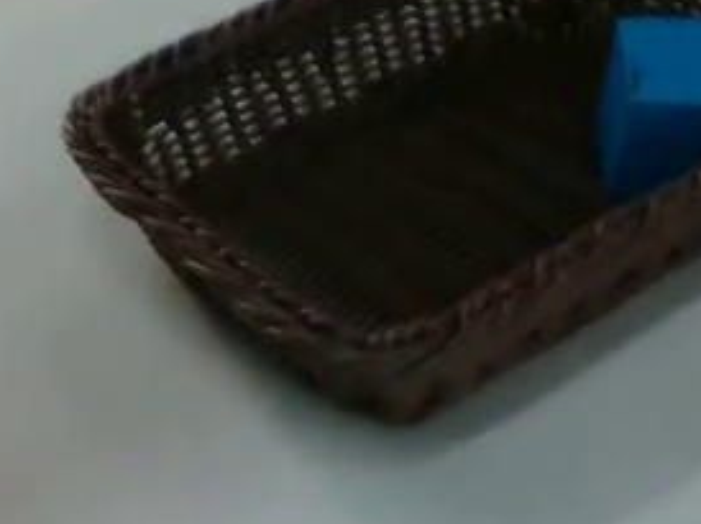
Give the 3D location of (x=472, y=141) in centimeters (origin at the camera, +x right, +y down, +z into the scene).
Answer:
(5.0, -5.0, 65.5)

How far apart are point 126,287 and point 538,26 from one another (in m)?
0.239

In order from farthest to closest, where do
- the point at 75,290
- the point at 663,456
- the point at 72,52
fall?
1. the point at 72,52
2. the point at 75,290
3. the point at 663,456

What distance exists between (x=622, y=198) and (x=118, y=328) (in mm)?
202

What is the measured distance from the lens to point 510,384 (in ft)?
1.839

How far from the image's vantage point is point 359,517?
1.687 ft

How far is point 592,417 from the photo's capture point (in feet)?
1.806

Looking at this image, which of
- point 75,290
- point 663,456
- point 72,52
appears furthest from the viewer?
point 72,52

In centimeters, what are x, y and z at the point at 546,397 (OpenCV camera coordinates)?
(6.8, 4.8, 55.7)

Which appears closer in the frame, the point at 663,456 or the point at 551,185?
the point at 663,456

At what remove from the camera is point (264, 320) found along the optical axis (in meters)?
0.498

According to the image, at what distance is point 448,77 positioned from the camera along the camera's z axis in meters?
0.689

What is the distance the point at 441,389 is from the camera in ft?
1.712

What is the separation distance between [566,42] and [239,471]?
0.283 m

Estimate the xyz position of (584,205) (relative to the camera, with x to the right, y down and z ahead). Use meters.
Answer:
(0.091, -0.022, 0.625)

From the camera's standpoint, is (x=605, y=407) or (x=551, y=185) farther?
(x=551, y=185)

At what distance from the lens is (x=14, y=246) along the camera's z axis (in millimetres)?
612

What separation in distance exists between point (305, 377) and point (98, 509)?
9.3 cm

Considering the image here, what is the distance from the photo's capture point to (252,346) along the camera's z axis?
574mm

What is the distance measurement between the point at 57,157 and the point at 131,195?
13.2 centimetres

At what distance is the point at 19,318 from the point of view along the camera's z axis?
1.908 feet

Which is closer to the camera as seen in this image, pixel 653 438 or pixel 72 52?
pixel 653 438

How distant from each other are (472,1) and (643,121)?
130mm
